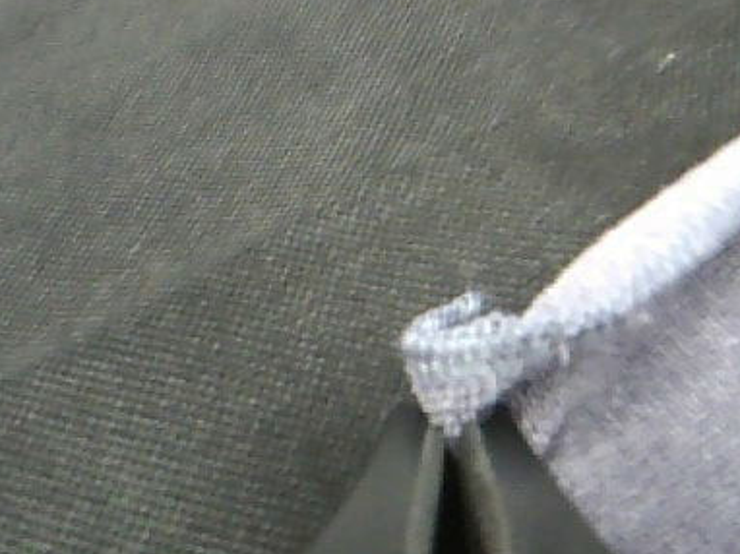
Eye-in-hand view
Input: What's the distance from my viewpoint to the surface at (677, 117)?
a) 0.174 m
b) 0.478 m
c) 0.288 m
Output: a
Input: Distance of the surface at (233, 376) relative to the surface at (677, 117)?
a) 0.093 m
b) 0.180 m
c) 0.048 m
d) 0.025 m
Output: a
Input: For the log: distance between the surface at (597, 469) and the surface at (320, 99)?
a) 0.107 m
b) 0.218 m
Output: a
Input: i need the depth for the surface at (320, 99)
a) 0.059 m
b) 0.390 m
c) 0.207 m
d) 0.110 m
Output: c
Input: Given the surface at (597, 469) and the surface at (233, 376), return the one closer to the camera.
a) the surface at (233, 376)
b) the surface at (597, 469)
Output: b
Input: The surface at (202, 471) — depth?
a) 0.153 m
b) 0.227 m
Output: a
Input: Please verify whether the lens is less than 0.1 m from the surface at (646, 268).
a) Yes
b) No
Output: b
